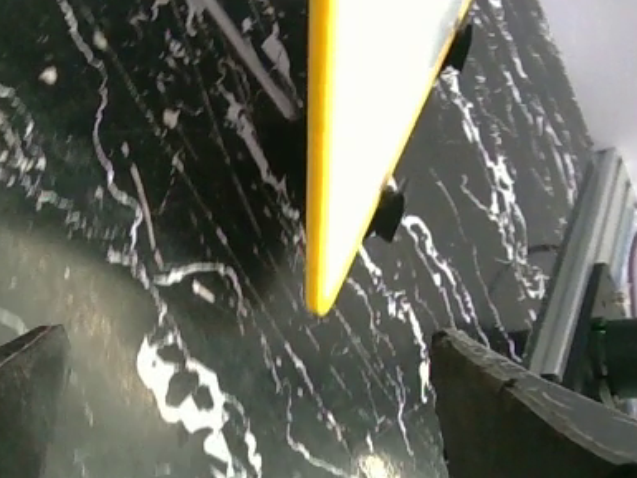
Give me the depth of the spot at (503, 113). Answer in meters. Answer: 0.504
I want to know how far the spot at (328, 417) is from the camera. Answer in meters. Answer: 0.269
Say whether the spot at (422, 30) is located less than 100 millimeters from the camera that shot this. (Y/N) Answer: N.
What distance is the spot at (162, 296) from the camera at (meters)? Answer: 0.214
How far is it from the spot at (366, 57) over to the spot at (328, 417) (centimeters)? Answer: 15.0
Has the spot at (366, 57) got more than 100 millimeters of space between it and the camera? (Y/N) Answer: Y.
